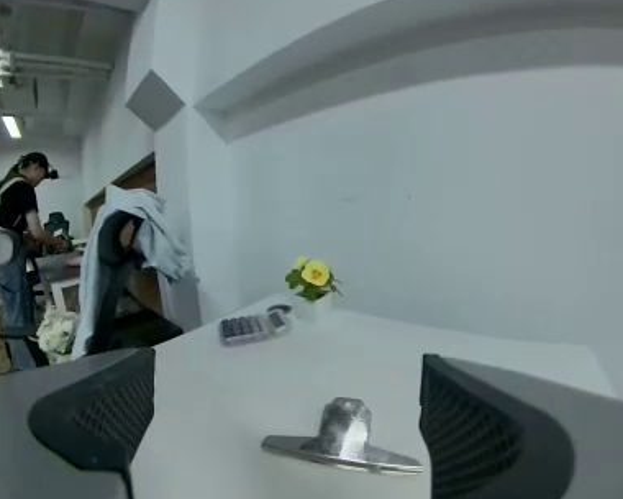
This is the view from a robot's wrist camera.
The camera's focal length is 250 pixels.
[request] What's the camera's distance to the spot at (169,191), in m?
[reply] 0.995 meters
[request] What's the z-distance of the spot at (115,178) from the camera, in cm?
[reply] 187.2 centimeters
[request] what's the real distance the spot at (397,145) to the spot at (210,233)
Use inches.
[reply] 30.9 inches
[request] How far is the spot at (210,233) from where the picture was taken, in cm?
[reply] 98.7 centimeters
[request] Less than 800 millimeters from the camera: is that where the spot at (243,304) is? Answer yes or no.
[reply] no
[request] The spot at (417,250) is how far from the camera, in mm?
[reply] 617 millimeters
